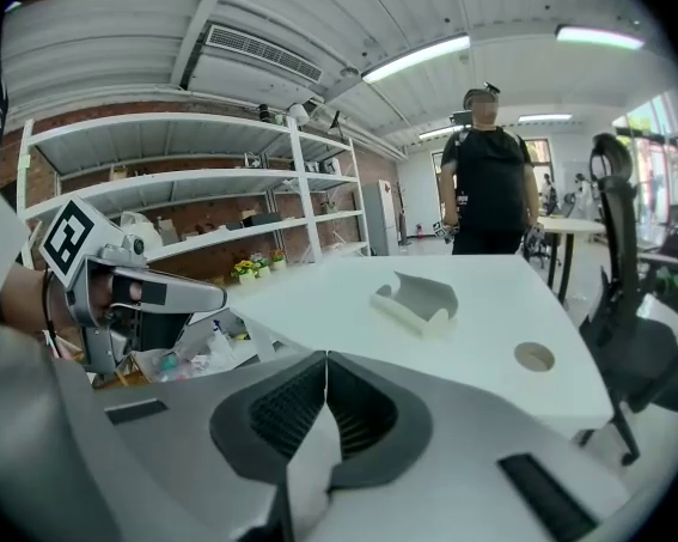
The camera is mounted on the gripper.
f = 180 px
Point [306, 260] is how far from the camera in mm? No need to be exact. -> 1834 mm
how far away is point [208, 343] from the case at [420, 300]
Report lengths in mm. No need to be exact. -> 1476 mm
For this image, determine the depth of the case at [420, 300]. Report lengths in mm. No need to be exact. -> 352 mm
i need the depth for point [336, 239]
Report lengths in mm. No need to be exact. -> 2930 mm
